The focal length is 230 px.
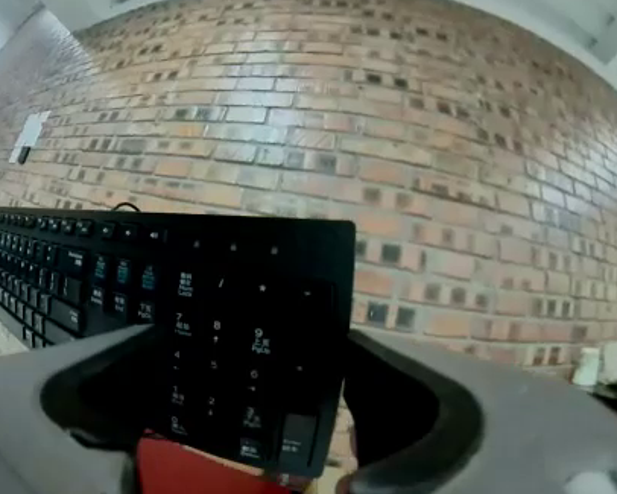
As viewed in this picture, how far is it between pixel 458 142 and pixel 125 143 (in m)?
0.97

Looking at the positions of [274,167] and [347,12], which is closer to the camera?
[274,167]

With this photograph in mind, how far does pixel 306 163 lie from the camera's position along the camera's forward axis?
1.709ft

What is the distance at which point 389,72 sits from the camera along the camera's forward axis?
56.4cm

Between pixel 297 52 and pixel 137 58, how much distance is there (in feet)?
2.24

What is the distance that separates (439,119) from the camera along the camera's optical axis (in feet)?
1.78

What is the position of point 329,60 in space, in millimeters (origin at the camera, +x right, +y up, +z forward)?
(88, 551, 570)

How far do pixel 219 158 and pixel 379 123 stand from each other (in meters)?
0.42

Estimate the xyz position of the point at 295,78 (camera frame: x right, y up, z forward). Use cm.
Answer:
(-1.7, 47.9, 55.9)

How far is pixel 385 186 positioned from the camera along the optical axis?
0.52m

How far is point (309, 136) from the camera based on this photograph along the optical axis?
0.53 metres

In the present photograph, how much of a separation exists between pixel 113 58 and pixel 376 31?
1.13 m

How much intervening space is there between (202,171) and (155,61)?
0.59m

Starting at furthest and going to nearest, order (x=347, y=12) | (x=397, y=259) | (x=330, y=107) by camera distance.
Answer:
(x=347, y=12), (x=330, y=107), (x=397, y=259)

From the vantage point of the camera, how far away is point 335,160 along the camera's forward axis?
1.717 ft

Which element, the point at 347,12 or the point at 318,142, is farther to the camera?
the point at 347,12

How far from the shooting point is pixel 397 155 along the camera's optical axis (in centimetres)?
52.7

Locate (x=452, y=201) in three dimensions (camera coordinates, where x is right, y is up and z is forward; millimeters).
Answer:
(340, 98, 514)

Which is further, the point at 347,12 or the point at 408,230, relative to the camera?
the point at 347,12

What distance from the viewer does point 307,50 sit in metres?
0.57

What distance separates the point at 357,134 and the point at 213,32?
69.7 cm

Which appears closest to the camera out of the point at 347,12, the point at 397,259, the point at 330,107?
the point at 397,259

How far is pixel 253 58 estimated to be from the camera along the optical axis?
22.47 inches
